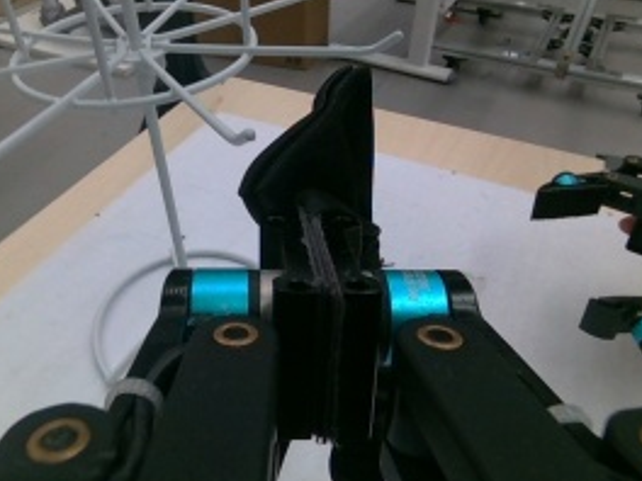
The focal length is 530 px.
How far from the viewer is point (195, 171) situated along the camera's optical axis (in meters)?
0.483

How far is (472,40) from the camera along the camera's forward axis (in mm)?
2278

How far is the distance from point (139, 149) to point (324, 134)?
1.559 feet

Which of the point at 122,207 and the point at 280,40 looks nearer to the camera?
the point at 122,207

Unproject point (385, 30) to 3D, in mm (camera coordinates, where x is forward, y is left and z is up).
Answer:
(2325, -274, 918)

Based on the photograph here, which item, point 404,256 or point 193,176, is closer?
point 404,256

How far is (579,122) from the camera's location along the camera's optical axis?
71.46 inches

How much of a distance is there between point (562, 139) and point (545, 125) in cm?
8.3

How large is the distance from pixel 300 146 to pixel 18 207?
1543 millimetres

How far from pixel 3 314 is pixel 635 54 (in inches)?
97.12

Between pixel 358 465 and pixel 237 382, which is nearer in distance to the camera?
pixel 237 382

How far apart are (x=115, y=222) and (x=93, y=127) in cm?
147.3

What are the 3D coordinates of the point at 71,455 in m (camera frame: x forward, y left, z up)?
(0.050, 0.025, -0.022)

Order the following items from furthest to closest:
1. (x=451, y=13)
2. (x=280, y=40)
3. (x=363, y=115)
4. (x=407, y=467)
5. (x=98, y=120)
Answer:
(x=451, y=13) > (x=280, y=40) > (x=98, y=120) > (x=363, y=115) > (x=407, y=467)

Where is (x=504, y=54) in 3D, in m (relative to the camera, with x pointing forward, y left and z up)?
(1.992, -0.658, 0.678)

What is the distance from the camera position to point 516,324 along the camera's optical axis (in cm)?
37.5

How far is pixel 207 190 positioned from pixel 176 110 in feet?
0.597

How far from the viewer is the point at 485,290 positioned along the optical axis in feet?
1.299

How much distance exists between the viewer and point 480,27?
93.05 inches

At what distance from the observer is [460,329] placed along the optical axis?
7.5 centimetres

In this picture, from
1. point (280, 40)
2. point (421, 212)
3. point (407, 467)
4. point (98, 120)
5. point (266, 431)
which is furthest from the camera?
point (280, 40)

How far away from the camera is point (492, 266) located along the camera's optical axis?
1.358ft

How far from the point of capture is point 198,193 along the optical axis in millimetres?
460
